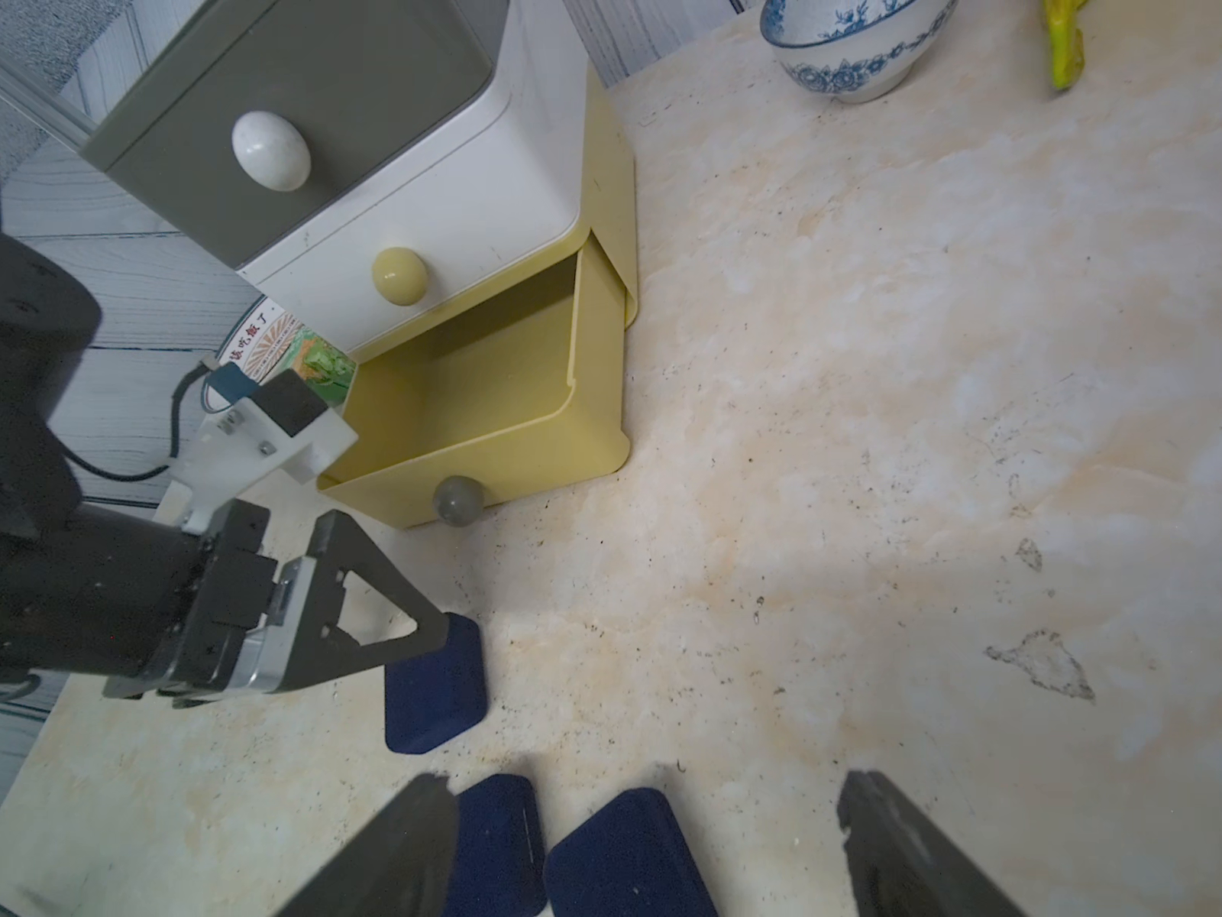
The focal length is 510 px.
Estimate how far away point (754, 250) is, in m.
0.314
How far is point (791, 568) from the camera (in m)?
0.226
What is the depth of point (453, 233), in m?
0.285
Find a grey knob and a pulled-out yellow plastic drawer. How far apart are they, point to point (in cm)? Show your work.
Grey knob: pixel (460, 491), depth ≈ 28.9 cm
Pulled-out yellow plastic drawer: pixel (491, 403), depth ≈ 36.7 cm
Gap in the image plane ≈ 5.9 cm
Depth gap = 36.7 - 28.9 = 7.8 cm
Straight-line distance = sqrt(gap in the image plane^2 + depth gap^2) = sqrt(5.9^2 + 7.8^2) = 9.8 cm
